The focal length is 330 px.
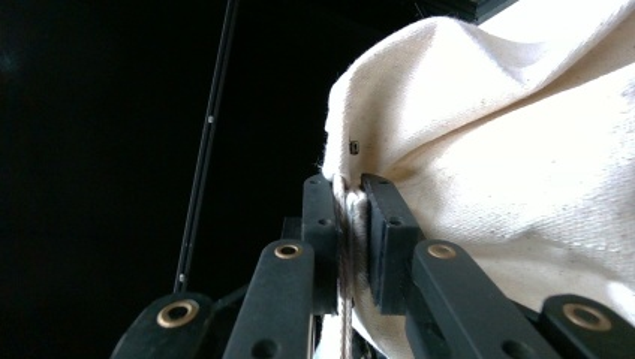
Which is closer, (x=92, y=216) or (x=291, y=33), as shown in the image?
(x=92, y=216)

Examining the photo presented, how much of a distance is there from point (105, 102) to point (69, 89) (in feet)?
0.340

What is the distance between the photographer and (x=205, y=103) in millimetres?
1140

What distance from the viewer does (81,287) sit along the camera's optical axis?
99.5cm

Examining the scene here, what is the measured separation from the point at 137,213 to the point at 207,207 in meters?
0.219

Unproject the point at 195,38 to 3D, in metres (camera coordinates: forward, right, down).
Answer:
(1.146, -0.429, -0.499)

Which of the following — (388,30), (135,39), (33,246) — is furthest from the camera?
(388,30)

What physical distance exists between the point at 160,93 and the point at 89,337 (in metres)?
0.803

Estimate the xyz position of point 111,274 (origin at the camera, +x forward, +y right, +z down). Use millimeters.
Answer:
(1022, -649, 302)

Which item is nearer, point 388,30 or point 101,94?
point 101,94

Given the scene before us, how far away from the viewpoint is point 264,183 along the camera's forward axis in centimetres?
121.1

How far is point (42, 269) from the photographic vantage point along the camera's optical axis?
96.5 cm

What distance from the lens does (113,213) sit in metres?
1.031

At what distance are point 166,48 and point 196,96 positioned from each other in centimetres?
18.8

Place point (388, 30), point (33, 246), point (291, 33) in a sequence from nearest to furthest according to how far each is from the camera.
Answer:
point (33, 246) → point (291, 33) → point (388, 30)

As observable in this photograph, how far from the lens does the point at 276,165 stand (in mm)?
1234

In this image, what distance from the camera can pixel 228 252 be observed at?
1149 mm

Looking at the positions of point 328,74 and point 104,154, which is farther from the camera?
point 328,74

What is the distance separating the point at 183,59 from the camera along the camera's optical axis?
44.36 inches

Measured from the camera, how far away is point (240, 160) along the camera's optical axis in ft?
3.880

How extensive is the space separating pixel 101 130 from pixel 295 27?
0.803m

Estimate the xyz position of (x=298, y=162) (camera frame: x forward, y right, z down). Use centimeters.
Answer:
(126.8, -7.0, -6.5)

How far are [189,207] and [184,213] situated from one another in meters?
0.024
